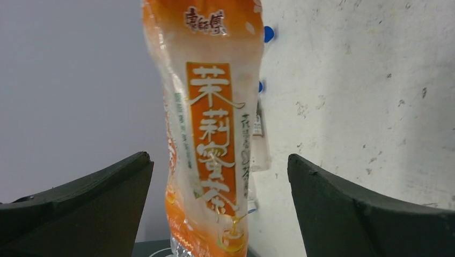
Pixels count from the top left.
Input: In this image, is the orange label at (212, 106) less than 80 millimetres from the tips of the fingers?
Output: yes
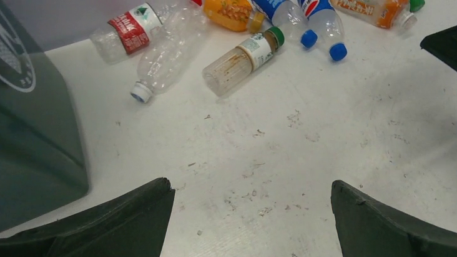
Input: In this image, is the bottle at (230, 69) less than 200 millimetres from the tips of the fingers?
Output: no
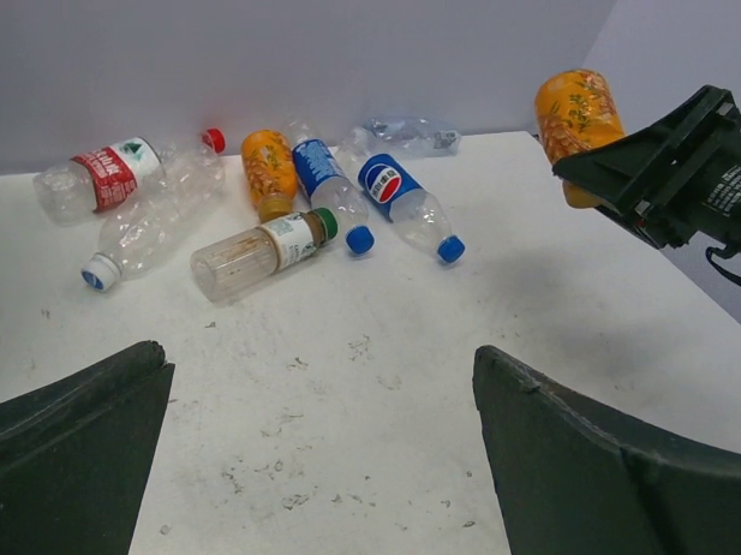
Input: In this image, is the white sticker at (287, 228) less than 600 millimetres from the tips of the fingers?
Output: yes
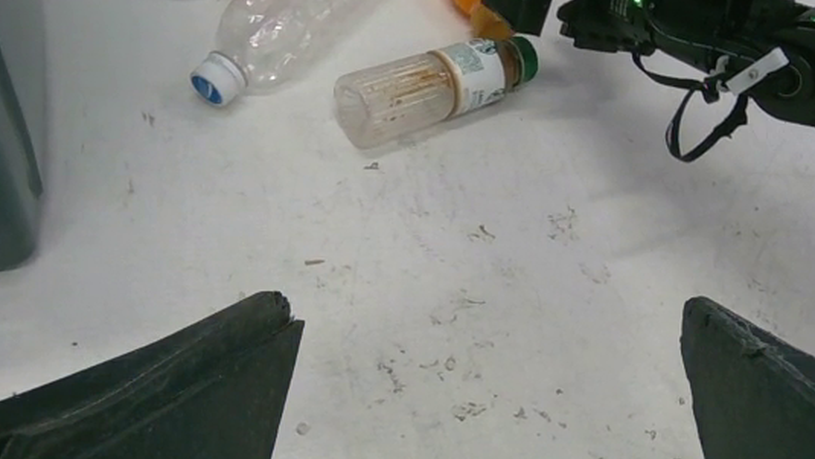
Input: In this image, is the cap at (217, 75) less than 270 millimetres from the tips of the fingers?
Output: no
